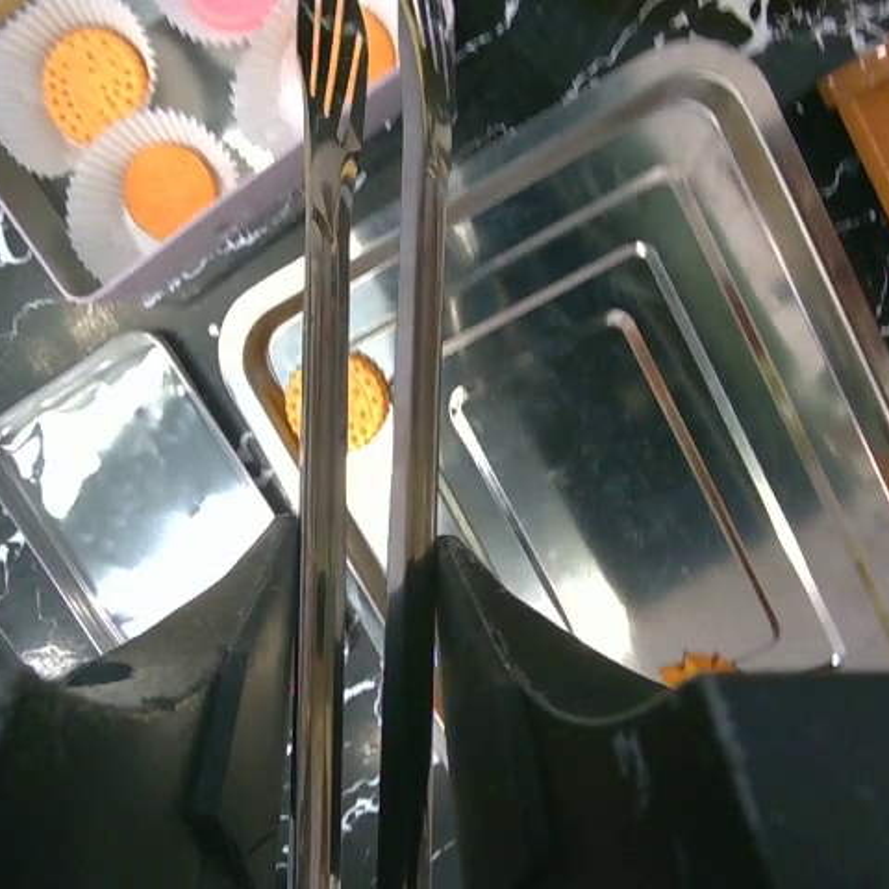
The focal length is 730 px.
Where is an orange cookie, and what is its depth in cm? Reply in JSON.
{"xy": [97, 75], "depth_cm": 31.2}
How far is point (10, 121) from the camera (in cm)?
31.2
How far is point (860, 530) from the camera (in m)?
0.325
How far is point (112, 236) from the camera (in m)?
0.326
